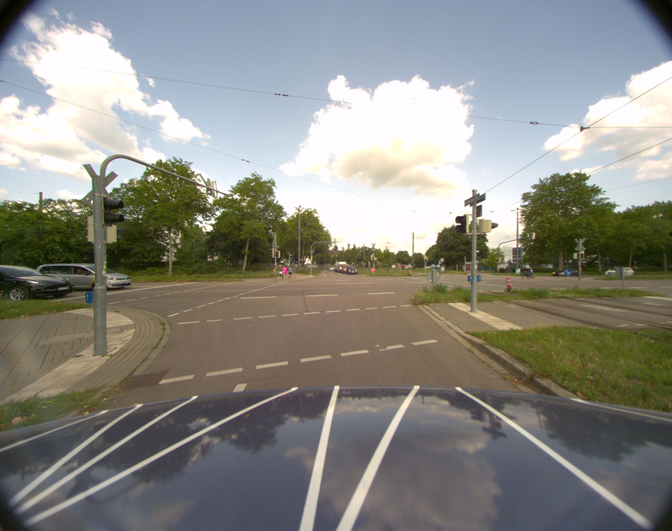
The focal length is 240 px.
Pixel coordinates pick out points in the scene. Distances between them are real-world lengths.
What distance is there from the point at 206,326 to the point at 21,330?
4.85 m

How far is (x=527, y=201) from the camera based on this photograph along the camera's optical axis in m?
45.1

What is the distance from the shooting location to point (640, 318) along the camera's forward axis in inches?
279

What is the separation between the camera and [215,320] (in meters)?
7.49

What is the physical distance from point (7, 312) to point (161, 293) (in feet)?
19.1

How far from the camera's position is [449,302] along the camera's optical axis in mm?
9027

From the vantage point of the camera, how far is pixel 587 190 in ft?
126

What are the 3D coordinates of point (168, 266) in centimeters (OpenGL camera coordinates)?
(-2501, 27, -3489)

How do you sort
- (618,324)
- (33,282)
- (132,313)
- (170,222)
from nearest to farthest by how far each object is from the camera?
(618,324) < (132,313) < (33,282) < (170,222)

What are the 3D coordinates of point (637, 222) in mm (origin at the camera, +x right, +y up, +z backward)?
(55497, 8354, -43560)

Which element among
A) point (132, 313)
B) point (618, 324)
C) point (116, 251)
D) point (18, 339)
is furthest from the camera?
point (116, 251)

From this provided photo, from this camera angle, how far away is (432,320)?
6.74 metres

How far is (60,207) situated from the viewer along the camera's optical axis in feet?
99.8

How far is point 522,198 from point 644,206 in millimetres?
30019

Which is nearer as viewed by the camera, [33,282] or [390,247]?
[33,282]

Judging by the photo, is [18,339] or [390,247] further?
[390,247]

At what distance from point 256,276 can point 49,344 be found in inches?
953

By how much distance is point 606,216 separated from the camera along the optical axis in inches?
1659

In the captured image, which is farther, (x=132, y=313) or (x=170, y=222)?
(x=170, y=222)

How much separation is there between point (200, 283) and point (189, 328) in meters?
15.7

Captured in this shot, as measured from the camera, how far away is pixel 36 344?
5299mm

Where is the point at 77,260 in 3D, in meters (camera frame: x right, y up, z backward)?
(-32.15, 0.98, -29.26)

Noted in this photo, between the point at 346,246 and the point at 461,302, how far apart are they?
61.2m
